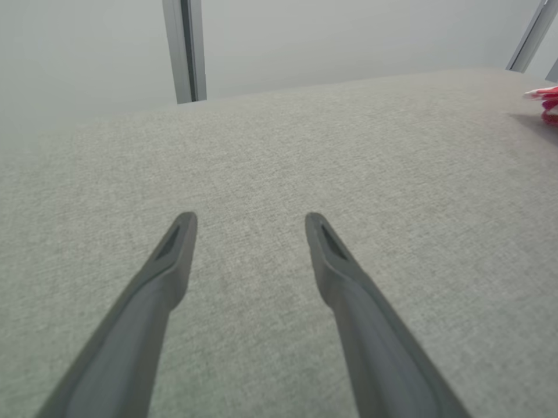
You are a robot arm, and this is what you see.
> I want to know how far the spot at (318, 60) is from the spot at (536, 108). Give it in metres. Number only.
0.432
> What is the distance between the camera and the spot at (365, 246), in metres? Number only.
0.152
> what depth is the spot at (536, 108) at
Give it in metres. Number only.
0.324
> If you stretched a string from the spot at (365, 246) straight to the spot at (178, 224), how long would it be, in metres? Number only.
0.098
> Need depth of the spot at (373, 295) from the camera. Give it in metres. Number only.
0.072
> How far off is the spot at (318, 60) from whoever took this picture, in metres? Number only.
0.636
> Now find how far the spot at (373, 295) is from the spot at (142, 231). Give it in metres. Number only.
0.122
> From where this photo was taken, how far away is the spot at (217, 46), in metres? Number only.
0.529
